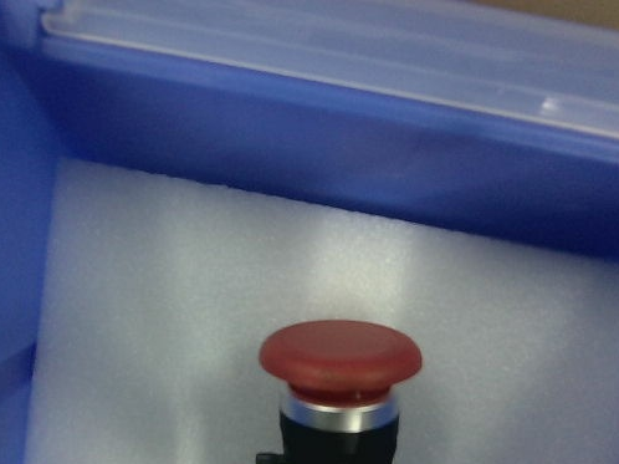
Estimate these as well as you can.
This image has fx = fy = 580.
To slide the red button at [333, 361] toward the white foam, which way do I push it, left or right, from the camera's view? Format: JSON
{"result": "left"}
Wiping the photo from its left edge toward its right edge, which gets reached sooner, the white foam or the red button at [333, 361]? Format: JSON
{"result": "the white foam"}
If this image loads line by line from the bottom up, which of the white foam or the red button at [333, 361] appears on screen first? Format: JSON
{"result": "the red button"}
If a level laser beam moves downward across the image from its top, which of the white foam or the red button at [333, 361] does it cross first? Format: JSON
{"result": "the white foam"}
